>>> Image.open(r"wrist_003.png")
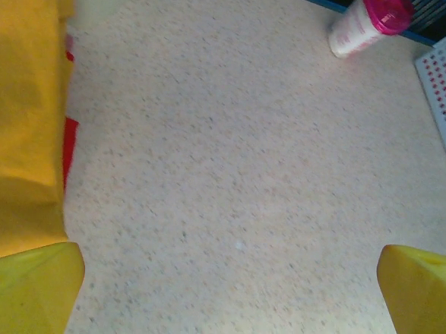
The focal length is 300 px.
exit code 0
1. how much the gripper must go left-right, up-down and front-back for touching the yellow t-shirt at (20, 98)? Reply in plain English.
You'd move 143 mm to the left, 14 mm up and 123 mm forward.
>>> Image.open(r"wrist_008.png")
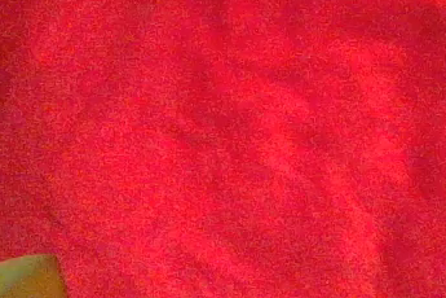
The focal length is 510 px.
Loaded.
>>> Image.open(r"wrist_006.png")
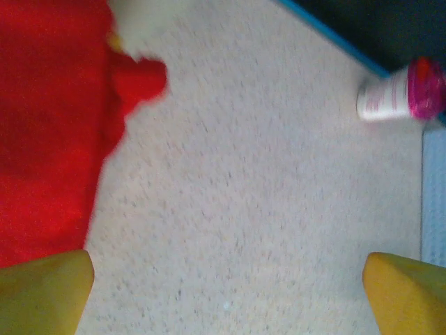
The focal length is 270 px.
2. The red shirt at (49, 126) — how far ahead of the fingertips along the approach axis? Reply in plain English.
Approx. 58 mm.
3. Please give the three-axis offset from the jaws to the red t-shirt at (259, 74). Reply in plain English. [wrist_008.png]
That's 11 mm to the left, 1 mm up and 91 mm forward.
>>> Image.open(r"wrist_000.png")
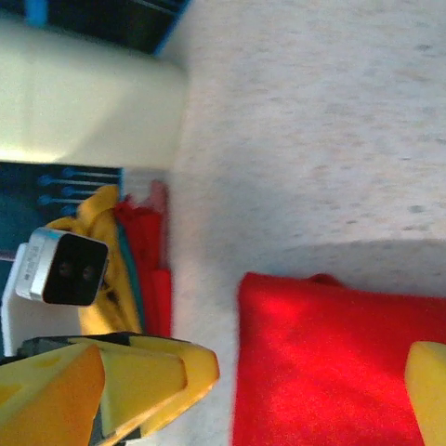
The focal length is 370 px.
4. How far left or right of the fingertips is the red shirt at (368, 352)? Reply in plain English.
Should be 47 mm to the right.
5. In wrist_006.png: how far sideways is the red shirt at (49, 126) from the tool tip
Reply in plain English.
Maybe 88 mm to the left.
